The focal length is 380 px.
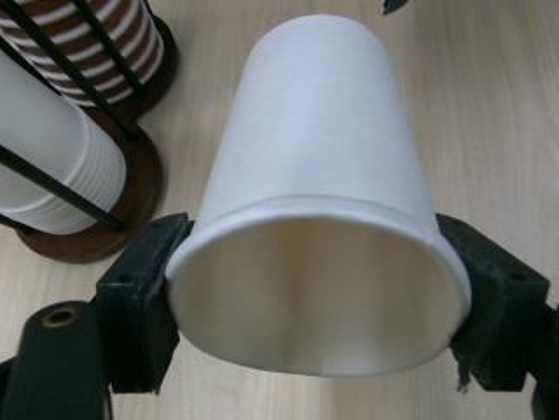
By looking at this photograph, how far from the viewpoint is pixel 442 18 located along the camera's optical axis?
11.08 inches

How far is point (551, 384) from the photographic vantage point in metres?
0.062

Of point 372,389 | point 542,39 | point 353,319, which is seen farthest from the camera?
point 542,39

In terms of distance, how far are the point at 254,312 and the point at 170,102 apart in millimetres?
241

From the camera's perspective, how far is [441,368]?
20.2 centimetres

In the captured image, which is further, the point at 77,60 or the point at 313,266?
the point at 77,60

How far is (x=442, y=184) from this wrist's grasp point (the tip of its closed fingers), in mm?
157

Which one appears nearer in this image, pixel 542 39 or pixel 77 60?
pixel 77 60

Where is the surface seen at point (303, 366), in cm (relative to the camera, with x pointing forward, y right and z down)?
(8.8, 0.5, 3.6)

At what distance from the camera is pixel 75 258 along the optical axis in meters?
0.235

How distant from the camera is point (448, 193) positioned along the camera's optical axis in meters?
0.235

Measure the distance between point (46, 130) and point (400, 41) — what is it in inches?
9.44

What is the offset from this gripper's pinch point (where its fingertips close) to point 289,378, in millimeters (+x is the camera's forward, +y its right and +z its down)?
(93, -2, 85)

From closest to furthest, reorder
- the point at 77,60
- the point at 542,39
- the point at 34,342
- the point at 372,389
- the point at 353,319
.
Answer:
the point at 34,342
the point at 353,319
the point at 372,389
the point at 77,60
the point at 542,39

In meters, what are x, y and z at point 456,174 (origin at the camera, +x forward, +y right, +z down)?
(0.238, 0.110, -0.022)

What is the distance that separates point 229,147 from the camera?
0.260ft

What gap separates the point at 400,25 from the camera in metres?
0.283

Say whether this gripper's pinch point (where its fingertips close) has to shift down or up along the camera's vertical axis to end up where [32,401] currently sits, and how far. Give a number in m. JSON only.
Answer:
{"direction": "down", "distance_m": 0.017}

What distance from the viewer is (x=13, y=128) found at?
16.6 centimetres

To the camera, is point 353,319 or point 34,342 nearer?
point 34,342

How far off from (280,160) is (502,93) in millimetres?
249

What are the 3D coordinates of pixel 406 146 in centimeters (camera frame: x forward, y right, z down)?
(7.8, 2.6, -1.3)

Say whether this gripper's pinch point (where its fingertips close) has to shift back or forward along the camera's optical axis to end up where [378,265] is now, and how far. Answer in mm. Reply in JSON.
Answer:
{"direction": "back", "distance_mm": 45}

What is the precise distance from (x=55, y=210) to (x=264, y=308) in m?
0.184

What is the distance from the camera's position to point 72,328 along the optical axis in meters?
0.061

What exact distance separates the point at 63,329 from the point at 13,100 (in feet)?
0.493

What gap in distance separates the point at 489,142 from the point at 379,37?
0.360ft
